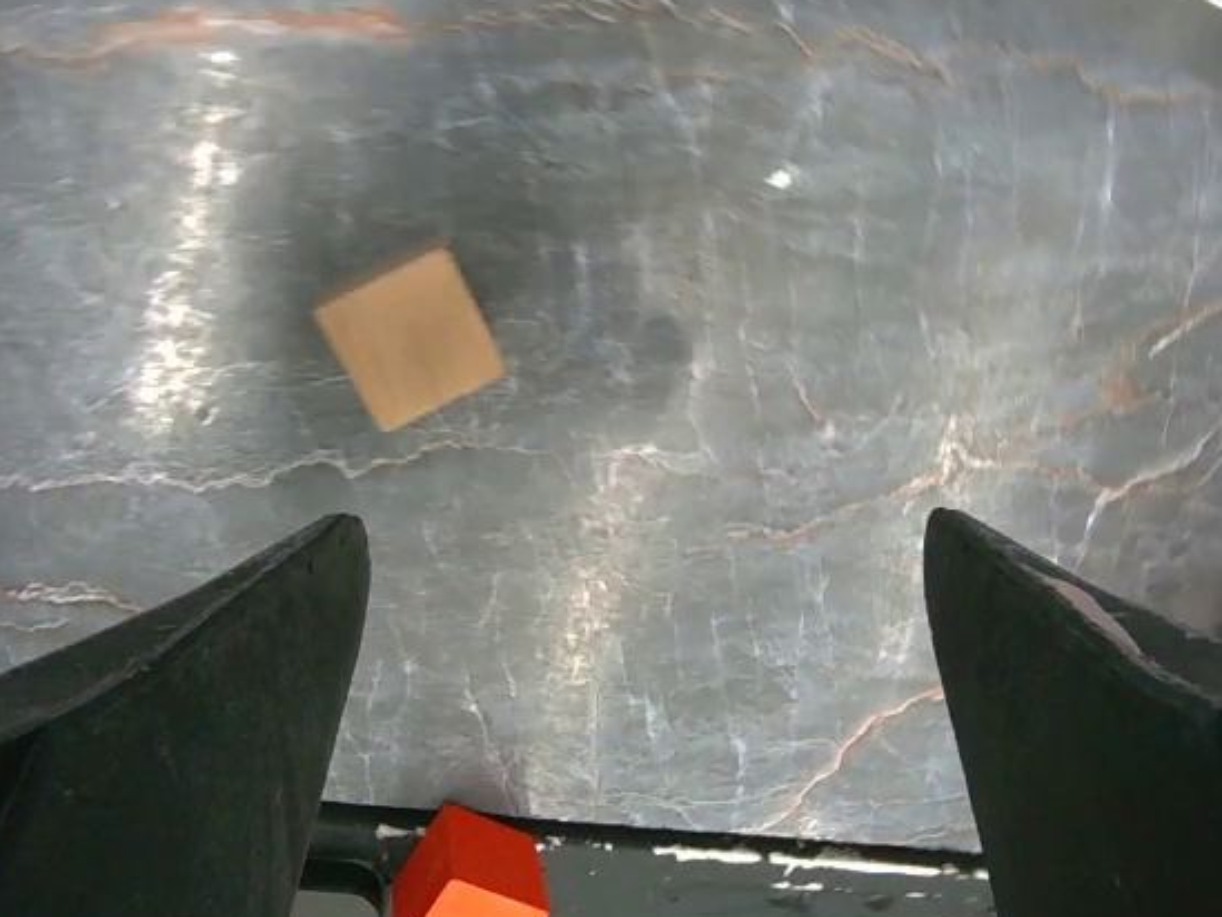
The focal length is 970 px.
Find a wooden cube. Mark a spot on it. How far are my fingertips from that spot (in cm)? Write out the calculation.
Where the fingertips would meet: pixel (641, 537), depth ≈ 14.9 cm
Wooden cube: pixel (406, 330), depth ≈ 16.8 cm
Forward = object depth - fingertip depth = 16.8 - 14.9 = 1.9 cm
Right of the fingertips ≈ -4.1 cm
Down from the fingertips ≈ -3.4 cm
Total distance = √(forward² + right² + down²) = √(1.9² + (-4.1)² + (-3.4)²) = 5.7 cm
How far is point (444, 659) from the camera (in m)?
0.21
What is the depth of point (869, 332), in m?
0.22
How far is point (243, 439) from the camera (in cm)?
19.0
